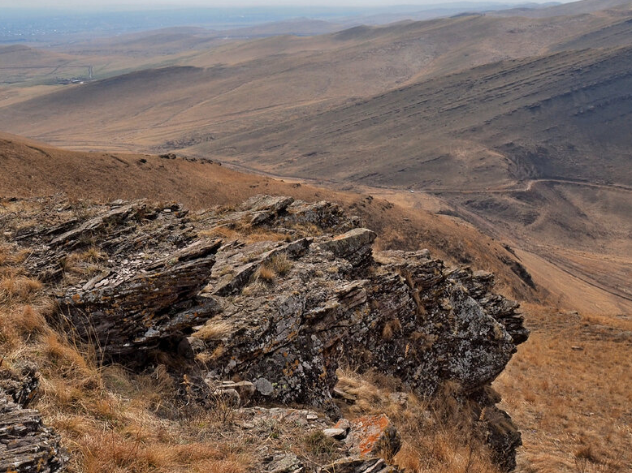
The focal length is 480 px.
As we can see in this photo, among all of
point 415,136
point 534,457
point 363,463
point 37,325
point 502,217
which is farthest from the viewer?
point 415,136

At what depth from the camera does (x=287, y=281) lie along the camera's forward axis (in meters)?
8.10

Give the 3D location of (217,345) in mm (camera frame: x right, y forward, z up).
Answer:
(-1340, 6410, -1481)

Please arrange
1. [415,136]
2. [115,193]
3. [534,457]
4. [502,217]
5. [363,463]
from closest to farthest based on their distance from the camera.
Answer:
[363,463] < [534,457] < [115,193] < [502,217] < [415,136]

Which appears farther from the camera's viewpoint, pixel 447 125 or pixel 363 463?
pixel 447 125

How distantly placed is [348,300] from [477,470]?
3.30 meters

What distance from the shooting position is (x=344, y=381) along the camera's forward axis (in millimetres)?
7972

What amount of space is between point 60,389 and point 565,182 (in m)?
68.0

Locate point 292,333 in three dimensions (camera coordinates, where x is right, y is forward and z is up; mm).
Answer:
(-353, 7179, -1464)

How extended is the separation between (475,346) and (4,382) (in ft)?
29.8

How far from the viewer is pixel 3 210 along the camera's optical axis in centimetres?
980

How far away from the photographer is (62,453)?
12.1 ft

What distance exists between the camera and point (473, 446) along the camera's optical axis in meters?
8.83

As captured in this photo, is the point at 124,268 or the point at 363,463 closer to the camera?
the point at 363,463

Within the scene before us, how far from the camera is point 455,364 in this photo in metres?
10.1

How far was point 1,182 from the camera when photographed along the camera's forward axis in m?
28.3

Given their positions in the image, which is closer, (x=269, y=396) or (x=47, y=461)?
(x=47, y=461)

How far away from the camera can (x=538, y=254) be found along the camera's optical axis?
4720cm

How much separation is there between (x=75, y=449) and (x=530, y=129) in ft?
254

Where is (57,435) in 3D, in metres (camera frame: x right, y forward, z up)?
(-1.95, 3.49, -1.50)

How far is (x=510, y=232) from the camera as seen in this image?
52503 mm

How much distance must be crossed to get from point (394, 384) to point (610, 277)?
4154 centimetres

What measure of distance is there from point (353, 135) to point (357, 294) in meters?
71.9
